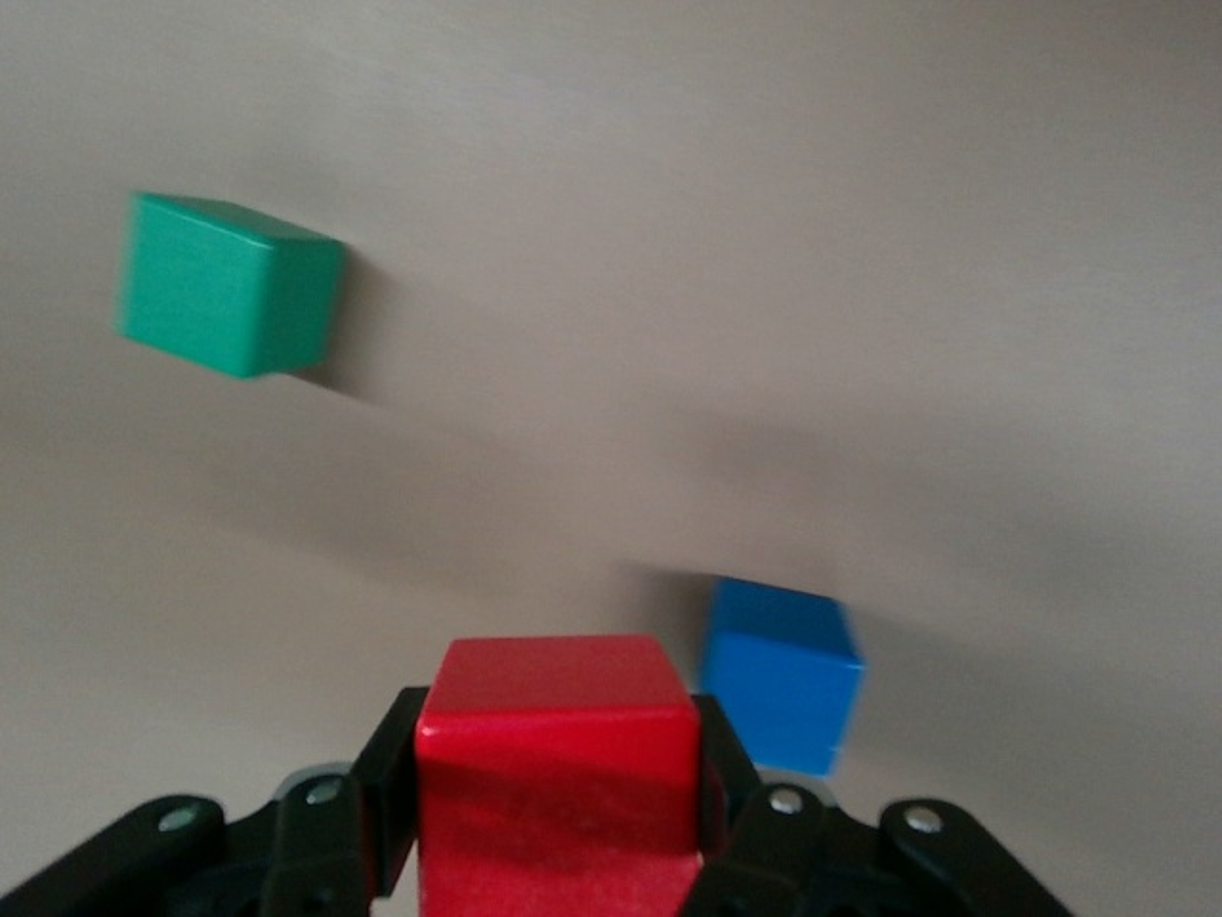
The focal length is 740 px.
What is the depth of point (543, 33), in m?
0.25
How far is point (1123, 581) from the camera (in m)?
0.28
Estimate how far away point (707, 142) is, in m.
0.26
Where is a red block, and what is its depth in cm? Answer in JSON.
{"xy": [556, 774], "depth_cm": 13.2}
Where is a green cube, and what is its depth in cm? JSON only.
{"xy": [230, 285], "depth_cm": 23.7}
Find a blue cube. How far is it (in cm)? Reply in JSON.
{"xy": [779, 671], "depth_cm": 24.7}
